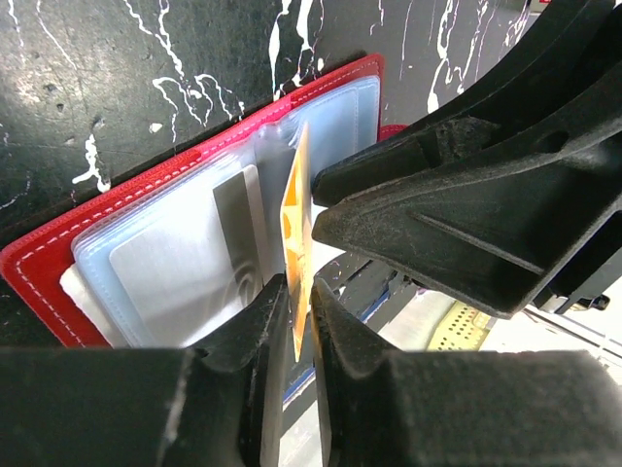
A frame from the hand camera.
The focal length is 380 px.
please estimate depth for the spot at <93, 157>
Approx. 3.7 inches

Give me the depth of the spot at <594, 311>.
Approx. 24.8 inches

From the camera's viewpoint, is the spot at <95, 123> closer in than the spot at <256, 257>?
Yes

Estimate how far from the lens the spot at <433, 215> is.
Approx. 5.2 inches

Of the spot at <30, 418> and the spot at <347, 49>, which one is farther from the camera?
The spot at <347, 49>

